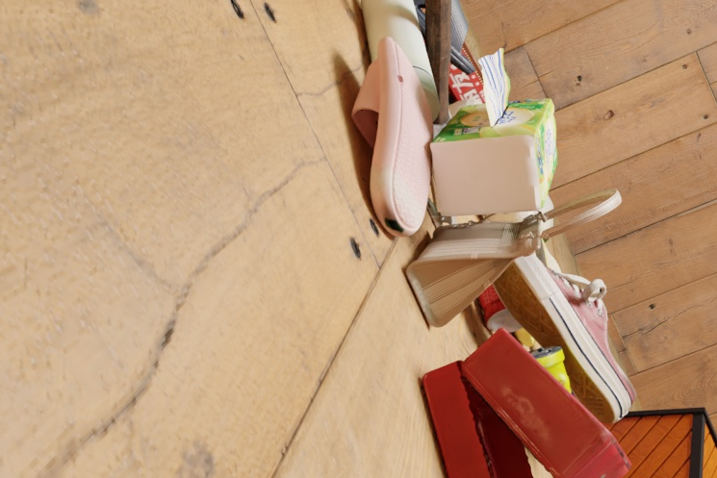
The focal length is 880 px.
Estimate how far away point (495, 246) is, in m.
0.81
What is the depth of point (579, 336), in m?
0.92
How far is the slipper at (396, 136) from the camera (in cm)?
83.4
